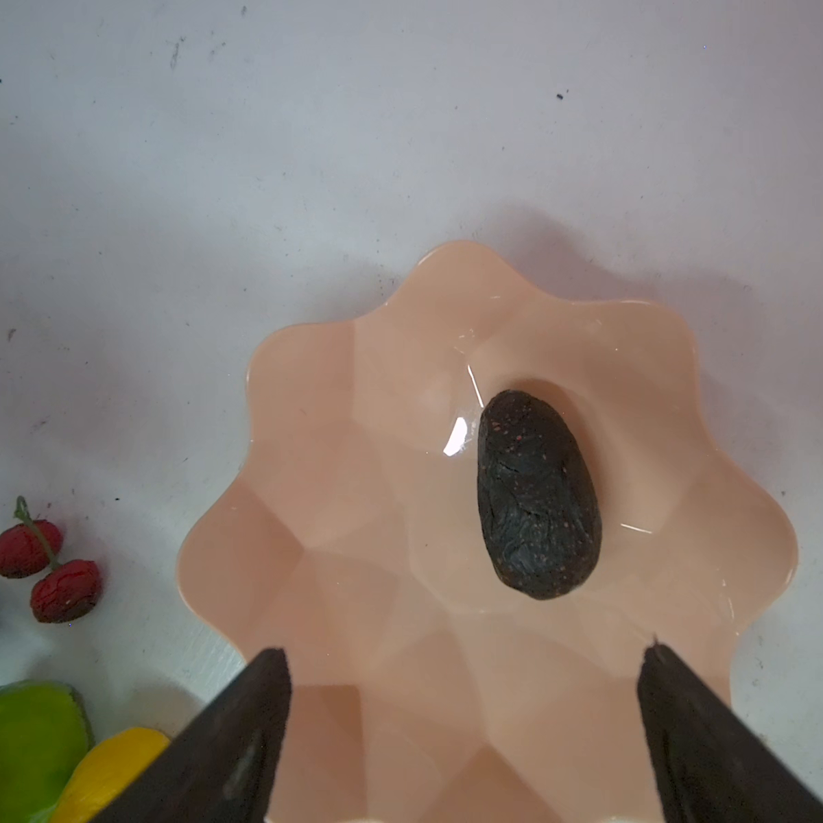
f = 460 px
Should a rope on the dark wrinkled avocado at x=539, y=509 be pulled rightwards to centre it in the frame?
no
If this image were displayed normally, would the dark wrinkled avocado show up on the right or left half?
right
